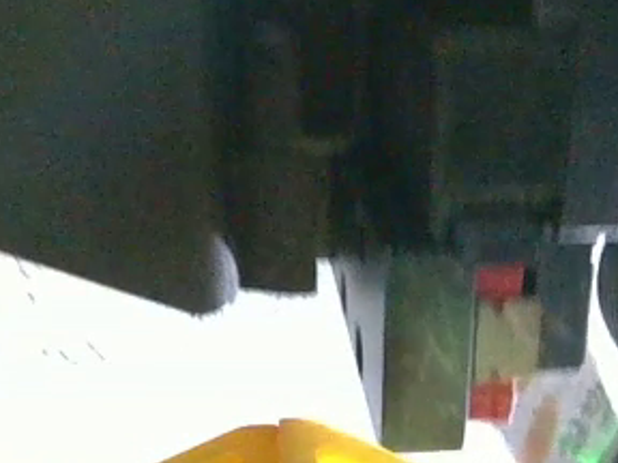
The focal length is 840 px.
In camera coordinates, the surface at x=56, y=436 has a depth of 0.165 m.
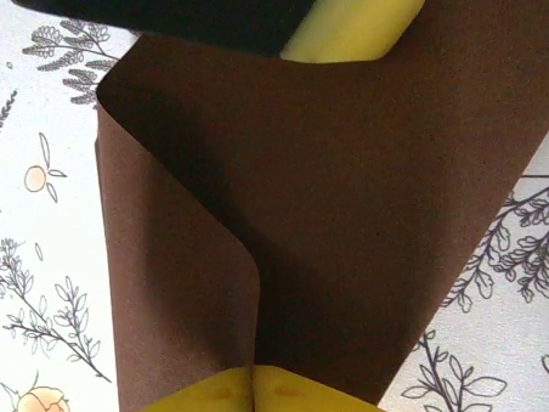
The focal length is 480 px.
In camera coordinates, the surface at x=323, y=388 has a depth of 0.080 m.
